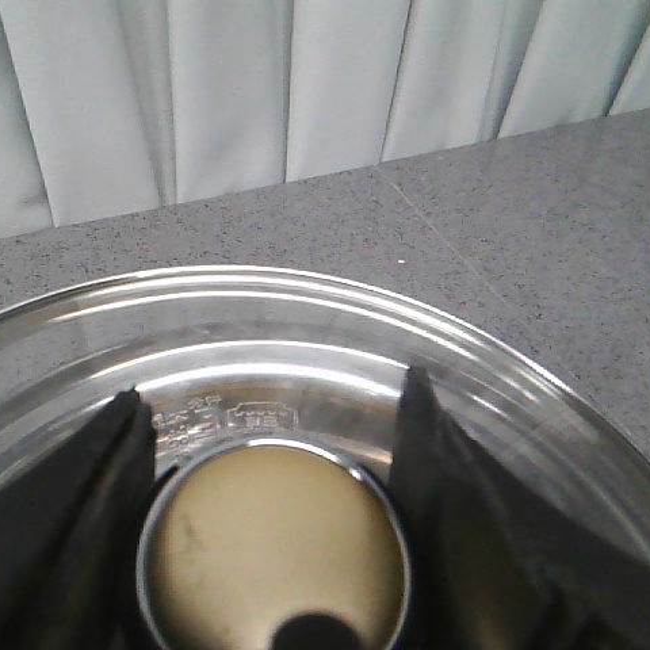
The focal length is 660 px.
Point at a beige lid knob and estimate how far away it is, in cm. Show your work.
Pixel: (270, 534)
Opposite edges: (141, 544), (402, 544)
Size in pixels = 402 - 141 = 261 px
Real size: about 4.0 cm
Depth = focal length * real size / size in pixels = 660 * 4.0 / 261 = 10.1 cm
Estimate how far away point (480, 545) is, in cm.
8.7
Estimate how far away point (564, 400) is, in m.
0.186
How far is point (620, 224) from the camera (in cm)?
53.6
